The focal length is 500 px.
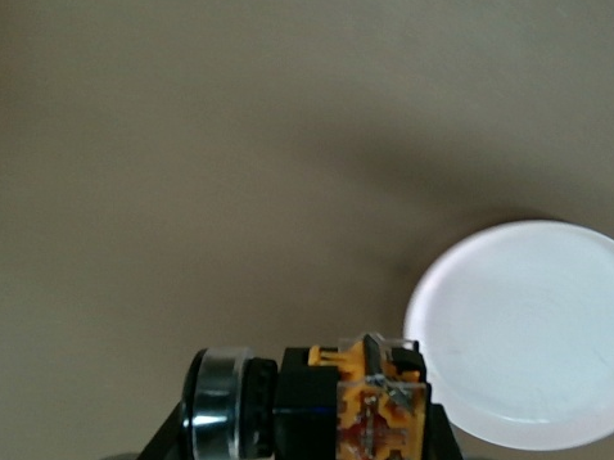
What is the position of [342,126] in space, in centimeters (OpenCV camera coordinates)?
(2.6, -7.4, 35.6)

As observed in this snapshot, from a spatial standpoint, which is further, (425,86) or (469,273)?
(469,273)

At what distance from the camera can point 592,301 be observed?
0.339 meters

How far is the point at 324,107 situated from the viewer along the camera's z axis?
0.356 meters

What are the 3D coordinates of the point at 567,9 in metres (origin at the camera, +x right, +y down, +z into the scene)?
(0.161, -0.137, 0.298)

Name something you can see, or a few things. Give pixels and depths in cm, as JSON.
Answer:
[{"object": "orange switch", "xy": [344, 416], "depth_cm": 13.0}, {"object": "white plate", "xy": [550, 334], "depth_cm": 35.5}]

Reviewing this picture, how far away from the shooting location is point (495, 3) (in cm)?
30.8

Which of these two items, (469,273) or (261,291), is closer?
(469,273)

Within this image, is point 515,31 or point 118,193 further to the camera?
point 118,193

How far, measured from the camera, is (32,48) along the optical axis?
404mm

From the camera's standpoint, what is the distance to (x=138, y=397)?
0.480m

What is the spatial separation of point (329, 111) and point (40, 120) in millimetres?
240

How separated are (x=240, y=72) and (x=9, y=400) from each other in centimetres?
41.8

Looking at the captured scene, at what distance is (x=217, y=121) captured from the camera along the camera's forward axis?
0.380 meters

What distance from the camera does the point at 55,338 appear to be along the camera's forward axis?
485 mm

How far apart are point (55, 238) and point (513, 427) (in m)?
0.417

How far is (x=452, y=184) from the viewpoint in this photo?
1.136ft

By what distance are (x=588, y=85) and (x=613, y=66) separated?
17 mm
